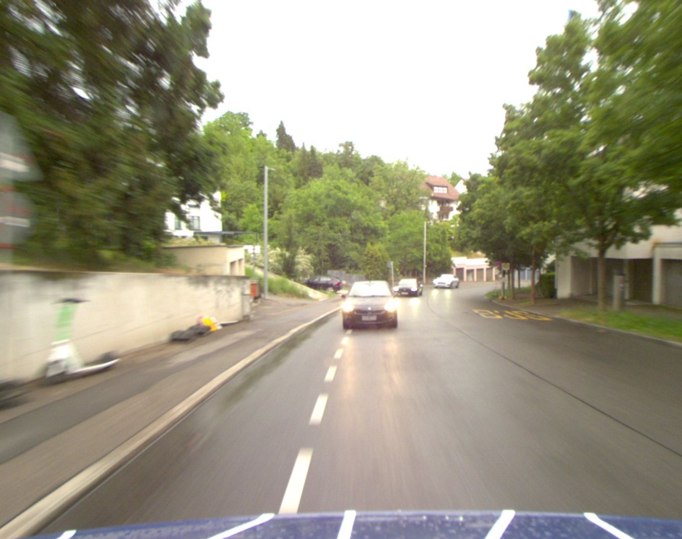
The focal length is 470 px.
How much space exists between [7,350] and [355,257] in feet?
145

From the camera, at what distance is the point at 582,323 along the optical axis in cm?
1577

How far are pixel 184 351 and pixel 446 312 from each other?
12791 millimetres

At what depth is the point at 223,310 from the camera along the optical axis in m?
14.3

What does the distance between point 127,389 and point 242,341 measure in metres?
5.00

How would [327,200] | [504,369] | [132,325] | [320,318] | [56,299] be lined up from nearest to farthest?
[56,299]
[504,369]
[132,325]
[320,318]
[327,200]

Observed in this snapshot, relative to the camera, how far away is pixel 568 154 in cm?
1433

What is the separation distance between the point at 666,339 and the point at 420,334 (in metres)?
6.26

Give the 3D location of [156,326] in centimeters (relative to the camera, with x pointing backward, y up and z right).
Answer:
(-999, -122, -391)

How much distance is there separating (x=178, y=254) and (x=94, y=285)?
30.3 feet

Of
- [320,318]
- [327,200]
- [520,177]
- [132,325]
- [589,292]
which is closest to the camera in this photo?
[132,325]

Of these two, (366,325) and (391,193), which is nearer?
(366,325)

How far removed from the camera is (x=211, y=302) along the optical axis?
13.3 metres

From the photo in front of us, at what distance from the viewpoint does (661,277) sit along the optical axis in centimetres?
2130

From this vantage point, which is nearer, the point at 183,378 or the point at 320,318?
the point at 183,378

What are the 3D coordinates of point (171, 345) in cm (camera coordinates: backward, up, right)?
(-1012, -163, -364)

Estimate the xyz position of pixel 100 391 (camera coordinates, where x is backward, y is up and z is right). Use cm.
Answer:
(-658, -170, -335)

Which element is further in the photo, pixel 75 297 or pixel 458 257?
pixel 458 257

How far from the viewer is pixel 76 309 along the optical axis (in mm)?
7354

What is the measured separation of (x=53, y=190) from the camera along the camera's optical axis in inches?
296

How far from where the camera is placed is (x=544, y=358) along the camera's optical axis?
9.13 meters

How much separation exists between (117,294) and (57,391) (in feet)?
8.35

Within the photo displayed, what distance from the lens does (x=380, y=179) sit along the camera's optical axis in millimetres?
78475
